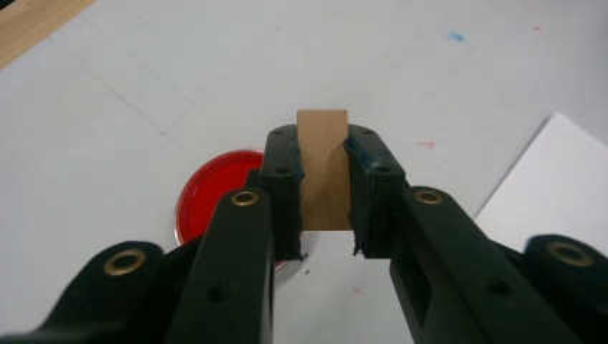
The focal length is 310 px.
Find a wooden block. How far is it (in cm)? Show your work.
Pixel: (321, 123)
Edges: (322, 110), (325, 229)
Span in pixels = sqrt((325 - 322)**2 + (229 - 110)**2) = 119 px
Real span ~ 3.9 cm
Distance = focal length * real span / span in pixels = 310 * 3.9 / 119 = 10.2 cm
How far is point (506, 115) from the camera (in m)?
0.205
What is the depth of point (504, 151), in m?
0.196
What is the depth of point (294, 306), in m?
0.171
